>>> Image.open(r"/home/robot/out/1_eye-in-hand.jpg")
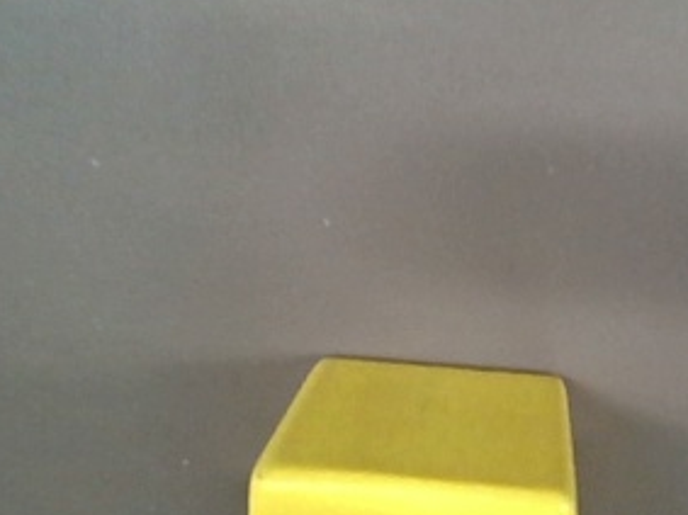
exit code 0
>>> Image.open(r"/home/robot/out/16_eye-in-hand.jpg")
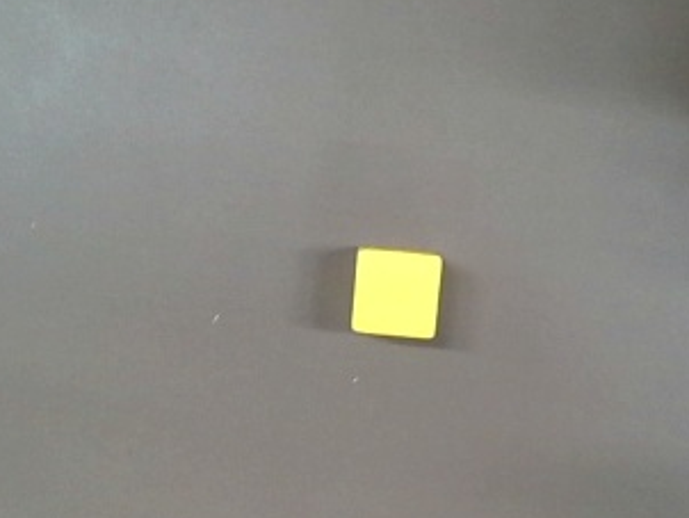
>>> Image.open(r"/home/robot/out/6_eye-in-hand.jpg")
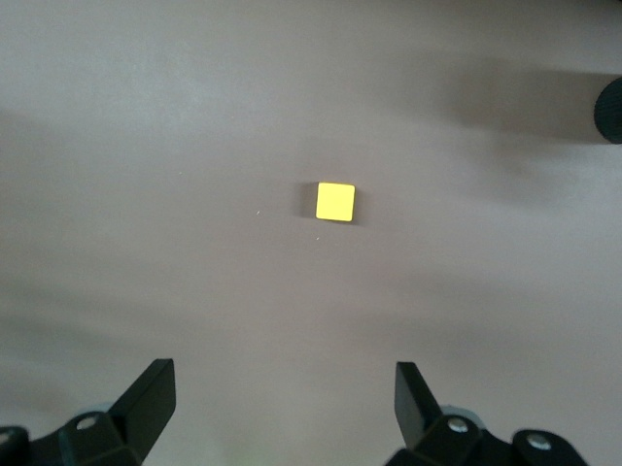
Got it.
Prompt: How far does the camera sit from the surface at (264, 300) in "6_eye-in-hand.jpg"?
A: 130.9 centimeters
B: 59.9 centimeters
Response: B

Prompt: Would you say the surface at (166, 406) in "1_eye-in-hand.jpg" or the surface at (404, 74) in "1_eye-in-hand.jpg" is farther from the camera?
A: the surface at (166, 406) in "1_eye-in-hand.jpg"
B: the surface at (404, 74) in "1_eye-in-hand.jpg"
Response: A

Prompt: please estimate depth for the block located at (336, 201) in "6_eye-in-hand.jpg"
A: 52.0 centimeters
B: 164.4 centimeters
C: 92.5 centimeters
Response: A

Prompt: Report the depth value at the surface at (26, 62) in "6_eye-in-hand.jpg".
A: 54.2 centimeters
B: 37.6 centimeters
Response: A

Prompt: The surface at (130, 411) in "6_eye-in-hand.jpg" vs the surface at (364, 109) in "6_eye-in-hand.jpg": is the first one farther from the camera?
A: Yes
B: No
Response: B

